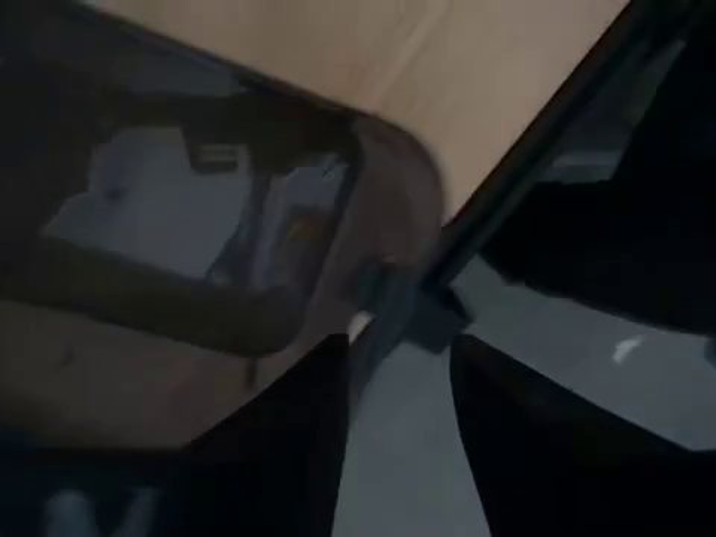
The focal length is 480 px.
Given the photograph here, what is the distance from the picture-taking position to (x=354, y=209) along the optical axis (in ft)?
0.764

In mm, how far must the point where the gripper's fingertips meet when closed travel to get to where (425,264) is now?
144

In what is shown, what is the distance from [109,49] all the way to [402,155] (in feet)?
0.423

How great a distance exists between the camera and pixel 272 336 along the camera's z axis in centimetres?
25.4

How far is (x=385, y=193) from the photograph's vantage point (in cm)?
23.3

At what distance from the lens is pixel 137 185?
214 mm

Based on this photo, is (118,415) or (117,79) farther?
(118,415)

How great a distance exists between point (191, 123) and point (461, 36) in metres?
0.123

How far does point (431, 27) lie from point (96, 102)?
0.144m

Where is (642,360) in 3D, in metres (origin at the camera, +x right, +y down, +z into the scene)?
(0.805, 0.260, 1.349)

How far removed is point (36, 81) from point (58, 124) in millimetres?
17

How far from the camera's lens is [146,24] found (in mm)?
189

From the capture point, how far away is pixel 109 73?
0.640 feet

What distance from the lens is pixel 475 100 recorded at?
224 millimetres

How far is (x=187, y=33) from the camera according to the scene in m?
0.192

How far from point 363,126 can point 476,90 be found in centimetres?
5.6

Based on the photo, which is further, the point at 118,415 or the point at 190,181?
the point at 118,415

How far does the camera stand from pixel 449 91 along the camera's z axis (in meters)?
0.221

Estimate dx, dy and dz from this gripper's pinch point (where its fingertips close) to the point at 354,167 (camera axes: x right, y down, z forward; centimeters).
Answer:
(-1.3, -6.7, 11.5)

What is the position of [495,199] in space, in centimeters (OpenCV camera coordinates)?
(6.9, -3.5, 24.1)

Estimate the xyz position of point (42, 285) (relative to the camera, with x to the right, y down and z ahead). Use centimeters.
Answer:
(-14.8, 0.8, 22.5)

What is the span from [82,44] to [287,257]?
12.0 centimetres

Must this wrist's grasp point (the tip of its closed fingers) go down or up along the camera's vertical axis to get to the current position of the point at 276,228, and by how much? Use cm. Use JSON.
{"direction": "up", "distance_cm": 3.9}

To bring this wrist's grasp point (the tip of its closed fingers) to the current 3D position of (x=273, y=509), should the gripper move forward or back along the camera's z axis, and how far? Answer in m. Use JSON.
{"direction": "back", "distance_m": 0.066}
